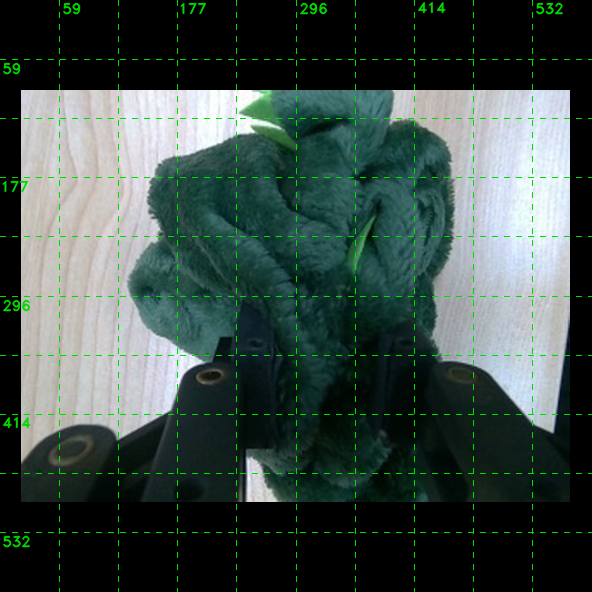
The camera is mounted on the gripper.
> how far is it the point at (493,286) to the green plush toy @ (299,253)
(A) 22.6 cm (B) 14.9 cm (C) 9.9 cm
B
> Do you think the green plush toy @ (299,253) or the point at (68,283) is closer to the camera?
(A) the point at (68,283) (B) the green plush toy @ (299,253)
B
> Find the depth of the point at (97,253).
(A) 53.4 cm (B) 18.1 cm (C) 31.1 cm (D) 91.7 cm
B
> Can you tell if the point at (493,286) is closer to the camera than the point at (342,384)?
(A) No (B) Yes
A
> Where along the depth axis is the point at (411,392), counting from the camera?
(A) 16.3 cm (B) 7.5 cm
B
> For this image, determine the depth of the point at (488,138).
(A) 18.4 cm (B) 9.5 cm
A
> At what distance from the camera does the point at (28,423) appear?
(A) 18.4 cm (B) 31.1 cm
A
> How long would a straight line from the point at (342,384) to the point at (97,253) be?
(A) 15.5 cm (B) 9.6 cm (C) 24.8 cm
A
